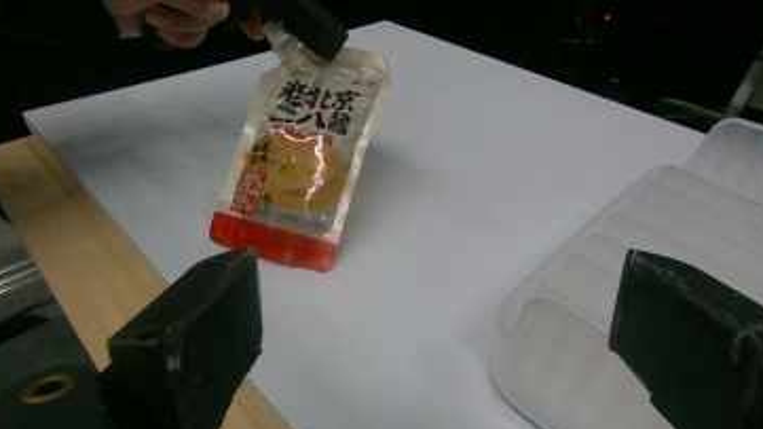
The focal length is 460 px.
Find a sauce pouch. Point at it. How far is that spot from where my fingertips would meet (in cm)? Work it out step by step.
Where the fingertips would meet: at (426, 280), depth ≈ 11.2 cm
Sauce pouch: at (280, 214), depth ≈ 31.8 cm
Ahead = object depth − fingertip depth = 31.8 − 11.2 = 20.6 cm
Right of the fingertips ≈ -8.5 cm
Down from the fingertips ≈ -3.3 cm
Distance = √(ahead² + right² + down²) = √(20.6² + (-8.5)² + (-3.3)²) = 22.5 cm
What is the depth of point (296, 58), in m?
0.330
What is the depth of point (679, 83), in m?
1.747
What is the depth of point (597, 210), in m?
0.371
